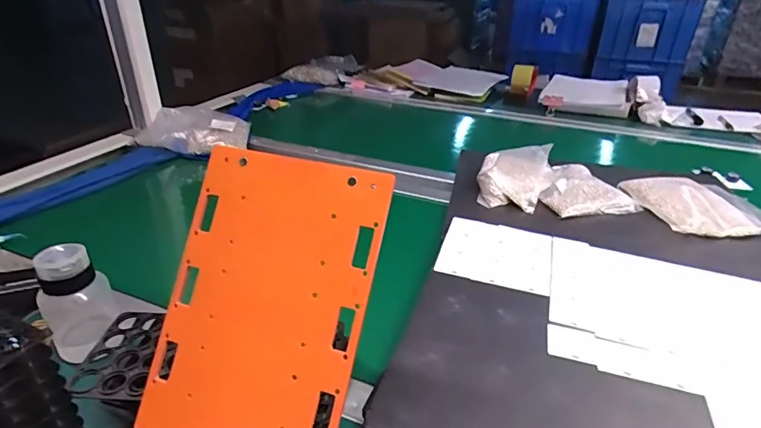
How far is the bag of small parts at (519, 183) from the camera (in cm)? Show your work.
Edge pixels: (476, 178), (552, 178)
True size ≈ 13.4 cm
Size in pixels = 552 - 476 = 76 px
Focal length ≈ 460 px
Depth = focal length × true size / size in pixels = 460 × 13.4 / 76 = 81.1 cm
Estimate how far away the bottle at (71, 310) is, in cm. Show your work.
Edge pixels: (40, 251), (86, 357)
True size ≈ 11.8 cm
Size in pixels = √((86 - 40)² + (357 - 251)²) = 116 px
Depth = focal length × true size / size in pixels = 460 × 11.8 / 116 = 46.8 cm
